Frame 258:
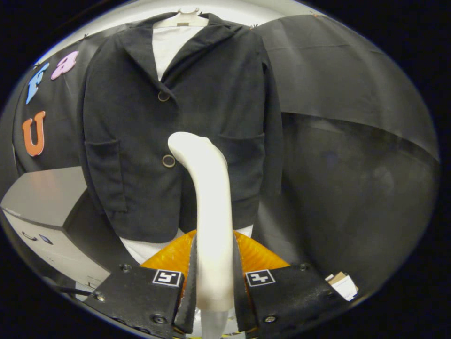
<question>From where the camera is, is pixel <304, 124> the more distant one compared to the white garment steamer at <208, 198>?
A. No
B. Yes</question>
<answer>B</answer>
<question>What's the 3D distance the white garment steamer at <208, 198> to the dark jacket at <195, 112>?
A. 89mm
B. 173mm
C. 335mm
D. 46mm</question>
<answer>B</answer>
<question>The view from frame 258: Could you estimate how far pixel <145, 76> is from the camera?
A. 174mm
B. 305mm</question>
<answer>A</answer>
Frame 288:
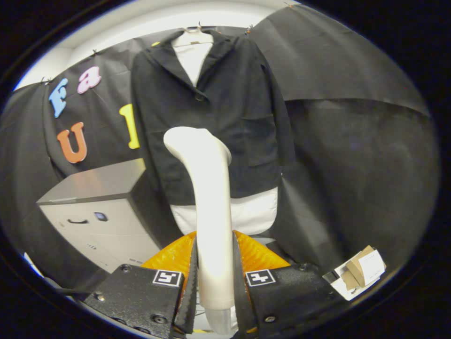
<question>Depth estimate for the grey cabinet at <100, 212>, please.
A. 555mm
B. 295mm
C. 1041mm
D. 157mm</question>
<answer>B</answer>
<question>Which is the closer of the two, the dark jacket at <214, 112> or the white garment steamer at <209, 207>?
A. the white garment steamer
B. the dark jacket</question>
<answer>A</answer>
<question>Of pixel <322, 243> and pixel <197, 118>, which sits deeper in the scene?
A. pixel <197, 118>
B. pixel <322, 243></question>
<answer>B</answer>
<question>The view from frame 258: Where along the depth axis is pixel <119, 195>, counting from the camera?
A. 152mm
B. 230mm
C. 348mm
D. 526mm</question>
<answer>B</answer>
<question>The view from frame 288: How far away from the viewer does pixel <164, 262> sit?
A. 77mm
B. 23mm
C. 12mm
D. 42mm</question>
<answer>A</answer>
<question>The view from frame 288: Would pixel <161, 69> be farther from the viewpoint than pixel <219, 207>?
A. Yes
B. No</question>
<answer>A</answer>
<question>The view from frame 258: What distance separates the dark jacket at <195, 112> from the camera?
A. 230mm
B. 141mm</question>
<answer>A</answer>
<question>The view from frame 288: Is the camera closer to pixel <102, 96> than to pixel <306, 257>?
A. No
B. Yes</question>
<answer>B</answer>
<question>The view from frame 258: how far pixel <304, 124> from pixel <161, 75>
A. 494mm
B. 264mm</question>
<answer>A</answer>
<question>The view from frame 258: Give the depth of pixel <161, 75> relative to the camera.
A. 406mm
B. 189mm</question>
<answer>B</answer>
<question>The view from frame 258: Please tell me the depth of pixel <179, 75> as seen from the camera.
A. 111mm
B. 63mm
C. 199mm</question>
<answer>C</answer>
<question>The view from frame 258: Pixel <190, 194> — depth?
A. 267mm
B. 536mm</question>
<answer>A</answer>
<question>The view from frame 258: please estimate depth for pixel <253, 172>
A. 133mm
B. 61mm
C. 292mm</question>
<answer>C</answer>
